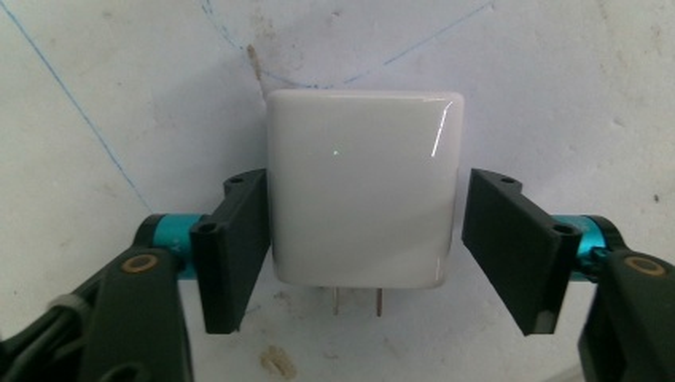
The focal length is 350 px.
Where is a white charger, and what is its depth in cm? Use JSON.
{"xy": [363, 147], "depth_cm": 7.4}
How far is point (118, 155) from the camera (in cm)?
11.2
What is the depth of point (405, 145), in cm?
7.4
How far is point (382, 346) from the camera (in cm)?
12.5
